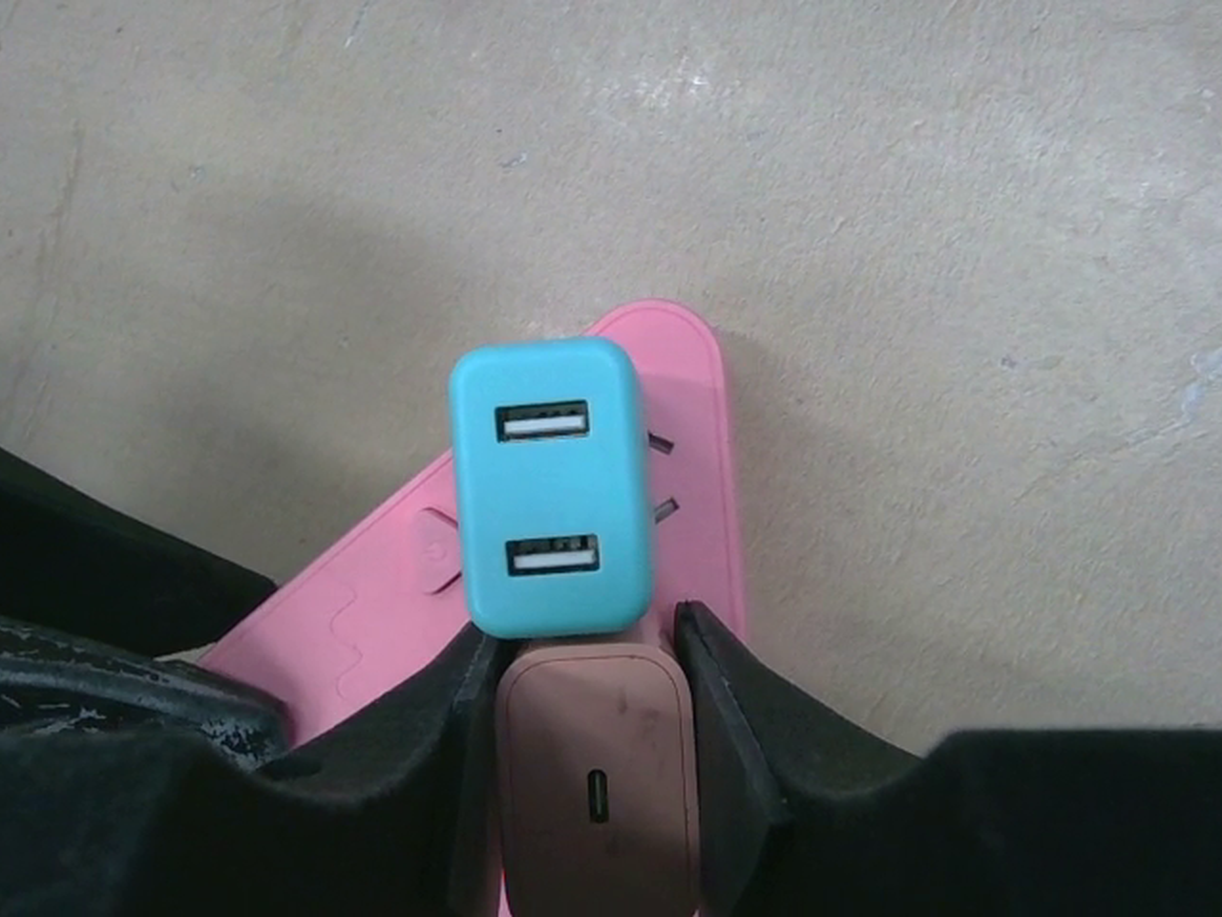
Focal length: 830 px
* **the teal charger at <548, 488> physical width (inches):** 1.0
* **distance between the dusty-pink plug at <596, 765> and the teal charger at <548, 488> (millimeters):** 38
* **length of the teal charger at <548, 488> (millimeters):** 39
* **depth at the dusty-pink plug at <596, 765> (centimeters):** 11.3
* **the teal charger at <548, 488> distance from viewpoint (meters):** 0.109
